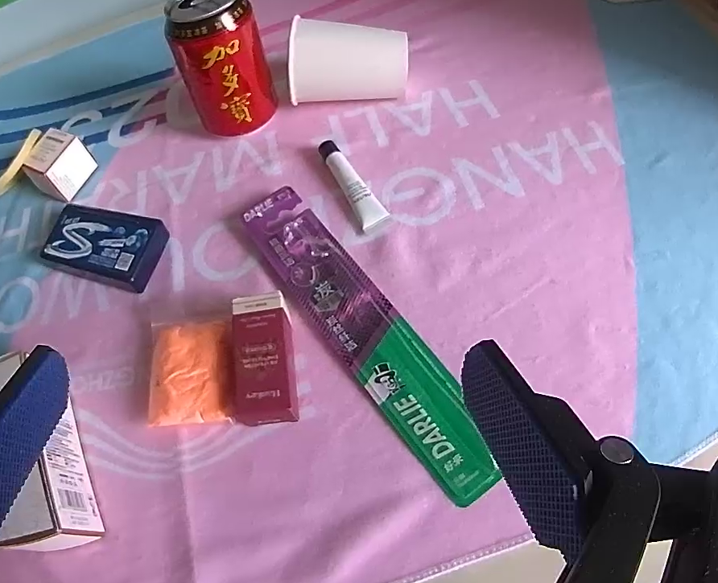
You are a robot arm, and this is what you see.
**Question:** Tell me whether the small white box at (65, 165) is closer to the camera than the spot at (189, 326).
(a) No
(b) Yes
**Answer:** (a) No

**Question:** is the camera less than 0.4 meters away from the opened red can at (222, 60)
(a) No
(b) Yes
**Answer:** (b) Yes

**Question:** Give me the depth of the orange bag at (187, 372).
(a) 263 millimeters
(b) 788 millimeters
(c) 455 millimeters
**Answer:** (a) 263 millimeters

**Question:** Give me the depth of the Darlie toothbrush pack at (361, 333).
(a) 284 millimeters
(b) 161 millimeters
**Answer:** (a) 284 millimeters

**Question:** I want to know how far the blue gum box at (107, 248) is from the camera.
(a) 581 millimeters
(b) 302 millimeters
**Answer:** (b) 302 millimeters

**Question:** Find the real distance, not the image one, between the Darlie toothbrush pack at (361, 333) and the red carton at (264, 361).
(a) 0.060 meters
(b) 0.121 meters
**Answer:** (a) 0.060 meters

